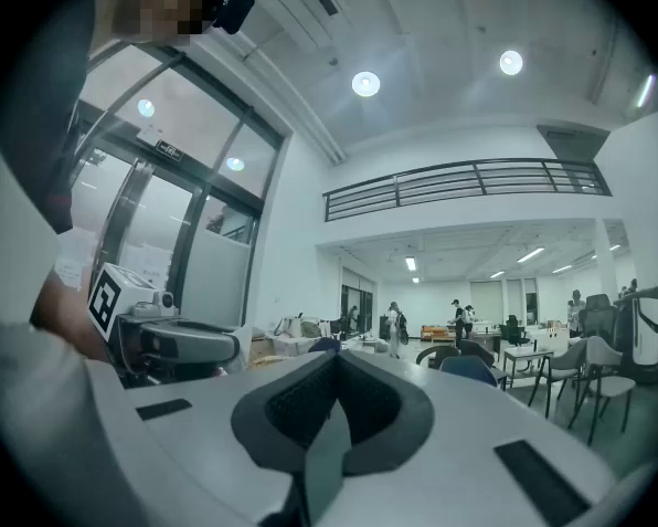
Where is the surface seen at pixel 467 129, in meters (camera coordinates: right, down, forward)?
(3.362, -3.300, 2.648)

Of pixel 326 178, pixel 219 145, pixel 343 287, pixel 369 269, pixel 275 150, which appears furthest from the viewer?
pixel 369 269

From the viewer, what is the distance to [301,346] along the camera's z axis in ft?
8.22

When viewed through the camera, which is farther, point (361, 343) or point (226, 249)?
point (361, 343)

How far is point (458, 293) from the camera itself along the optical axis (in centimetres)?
638.3

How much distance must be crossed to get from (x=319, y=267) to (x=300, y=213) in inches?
50.99

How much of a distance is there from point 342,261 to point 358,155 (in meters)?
3.06

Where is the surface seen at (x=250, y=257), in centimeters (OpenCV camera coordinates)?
(-137.7, -9.5, 277.1)

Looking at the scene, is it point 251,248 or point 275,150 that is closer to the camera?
point 251,248

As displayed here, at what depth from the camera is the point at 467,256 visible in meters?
4.16

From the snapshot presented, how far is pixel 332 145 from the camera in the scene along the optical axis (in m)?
3.89

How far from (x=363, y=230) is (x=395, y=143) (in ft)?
8.86

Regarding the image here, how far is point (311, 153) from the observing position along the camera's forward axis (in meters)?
3.84

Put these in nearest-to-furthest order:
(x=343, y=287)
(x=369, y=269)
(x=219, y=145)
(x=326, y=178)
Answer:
(x=219, y=145), (x=326, y=178), (x=343, y=287), (x=369, y=269)

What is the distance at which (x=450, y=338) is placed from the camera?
5766mm

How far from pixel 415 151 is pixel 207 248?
15.332 feet

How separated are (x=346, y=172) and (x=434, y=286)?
6443 mm

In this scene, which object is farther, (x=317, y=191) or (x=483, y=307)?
(x=483, y=307)

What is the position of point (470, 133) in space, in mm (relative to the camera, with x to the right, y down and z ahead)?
(3384, -3163, 2599)

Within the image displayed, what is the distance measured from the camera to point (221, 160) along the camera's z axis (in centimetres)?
232.4

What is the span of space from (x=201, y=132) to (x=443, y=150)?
4.84 metres

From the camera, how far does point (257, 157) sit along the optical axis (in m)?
2.98

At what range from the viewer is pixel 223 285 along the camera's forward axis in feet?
7.83
